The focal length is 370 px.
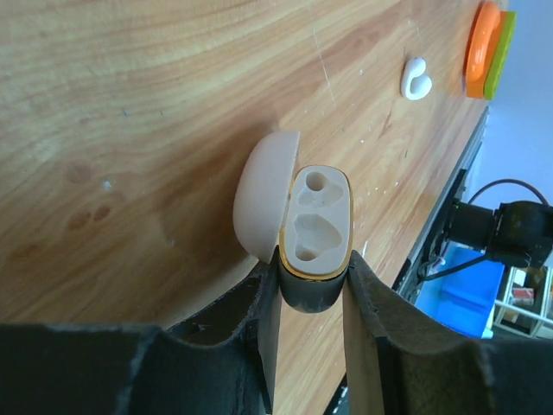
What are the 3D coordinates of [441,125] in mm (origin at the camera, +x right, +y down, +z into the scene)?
(172, -86, 375)

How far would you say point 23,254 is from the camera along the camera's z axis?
8.2 cm

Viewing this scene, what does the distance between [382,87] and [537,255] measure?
0.394 m

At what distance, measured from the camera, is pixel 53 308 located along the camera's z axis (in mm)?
90

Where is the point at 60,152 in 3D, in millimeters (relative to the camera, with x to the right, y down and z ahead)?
(-44, -11, 82)

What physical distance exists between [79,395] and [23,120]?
62 mm

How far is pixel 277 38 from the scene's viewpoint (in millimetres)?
127

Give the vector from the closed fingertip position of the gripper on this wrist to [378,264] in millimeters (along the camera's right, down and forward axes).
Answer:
(73, 30, 166)

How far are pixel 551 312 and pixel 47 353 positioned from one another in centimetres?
488.0

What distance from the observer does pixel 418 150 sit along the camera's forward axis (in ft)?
1.066

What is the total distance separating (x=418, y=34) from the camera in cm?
24.2

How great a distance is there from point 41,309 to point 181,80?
6.3 centimetres

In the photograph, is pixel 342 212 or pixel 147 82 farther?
pixel 342 212

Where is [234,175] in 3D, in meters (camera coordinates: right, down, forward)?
(-0.014, -0.011, 0.130)

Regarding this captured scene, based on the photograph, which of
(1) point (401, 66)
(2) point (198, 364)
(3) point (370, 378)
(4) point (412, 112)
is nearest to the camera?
(2) point (198, 364)

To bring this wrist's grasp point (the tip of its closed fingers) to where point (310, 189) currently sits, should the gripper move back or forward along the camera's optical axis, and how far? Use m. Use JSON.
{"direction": "back", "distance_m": 0.027}

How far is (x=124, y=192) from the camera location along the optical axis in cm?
9.7

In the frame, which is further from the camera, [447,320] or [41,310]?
[447,320]

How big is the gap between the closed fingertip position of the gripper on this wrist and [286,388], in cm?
11.3

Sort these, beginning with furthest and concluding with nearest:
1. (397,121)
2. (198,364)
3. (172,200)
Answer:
(397,121), (172,200), (198,364)

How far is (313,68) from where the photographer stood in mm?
151

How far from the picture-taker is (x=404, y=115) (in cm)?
26.5

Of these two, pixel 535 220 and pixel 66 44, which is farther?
pixel 535 220

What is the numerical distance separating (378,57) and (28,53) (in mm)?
169

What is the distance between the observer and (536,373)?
0.100 feet

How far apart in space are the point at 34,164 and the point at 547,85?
2.622 feet

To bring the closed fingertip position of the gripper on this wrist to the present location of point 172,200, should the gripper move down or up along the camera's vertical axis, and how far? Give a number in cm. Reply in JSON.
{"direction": "up", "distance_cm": 2.1}
